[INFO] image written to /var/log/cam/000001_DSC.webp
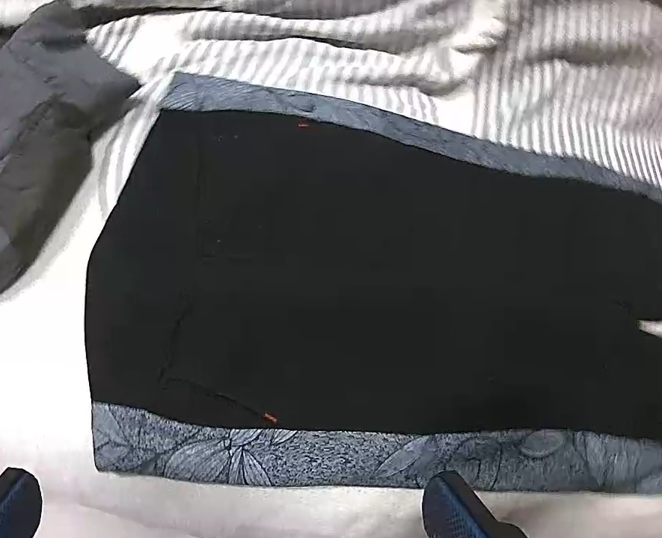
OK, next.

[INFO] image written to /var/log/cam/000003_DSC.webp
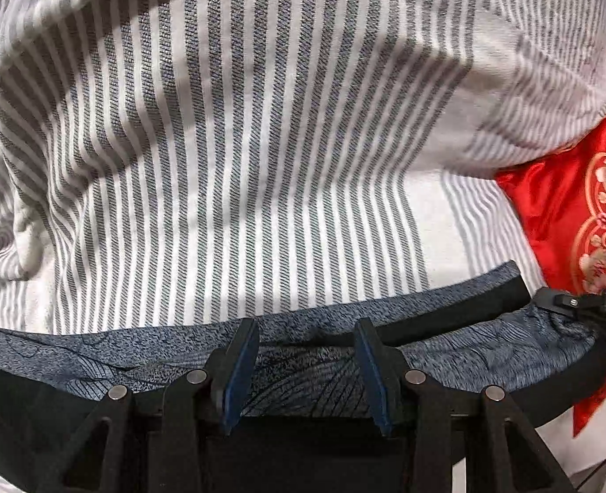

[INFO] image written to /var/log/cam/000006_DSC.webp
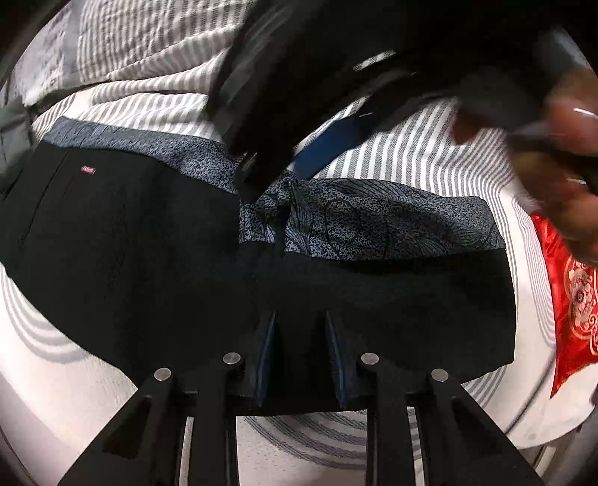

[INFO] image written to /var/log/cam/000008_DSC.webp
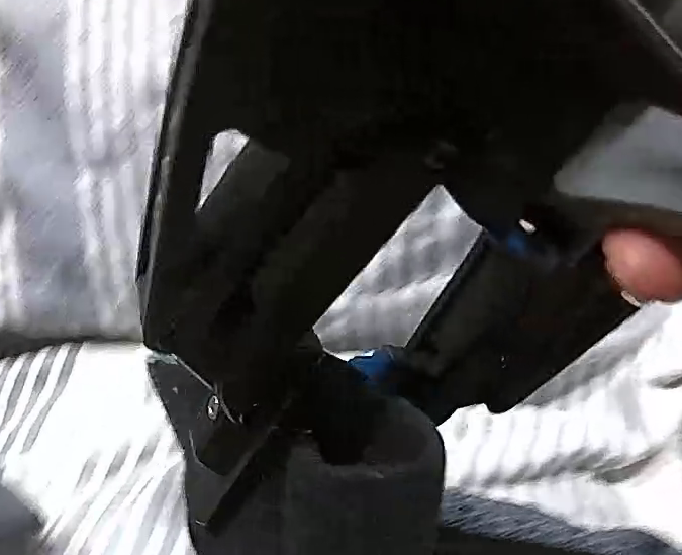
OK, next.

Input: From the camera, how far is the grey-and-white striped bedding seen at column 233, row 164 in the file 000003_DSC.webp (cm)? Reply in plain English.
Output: Seen from the camera, the grey-and-white striped bedding seen at column 233, row 164 in the file 000003_DSC.webp lies at a depth of 18.3 cm.
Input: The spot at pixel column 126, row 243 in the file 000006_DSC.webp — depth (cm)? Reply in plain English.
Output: The spot at pixel column 126, row 243 in the file 000006_DSC.webp sits 13.7 cm from the camera.
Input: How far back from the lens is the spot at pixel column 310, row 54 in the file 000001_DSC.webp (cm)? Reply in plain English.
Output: Along the camera's viewing axis, the spot at pixel column 310, row 54 in the file 000001_DSC.webp is 46.8 cm out.
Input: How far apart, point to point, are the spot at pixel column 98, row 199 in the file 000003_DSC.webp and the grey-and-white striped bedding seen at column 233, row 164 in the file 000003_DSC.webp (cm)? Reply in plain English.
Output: A straight line from the spot at pixel column 98, row 199 in the file 000003_DSC.webp to the grey-and-white striped bedding seen at column 233, row 164 in the file 000003_DSC.webp would be 11.8 cm long.
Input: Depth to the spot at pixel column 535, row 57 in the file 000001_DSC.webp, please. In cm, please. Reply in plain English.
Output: The spot at pixel column 535, row 57 in the file 000001_DSC.webp has a depth from the camera of 44.2 cm.
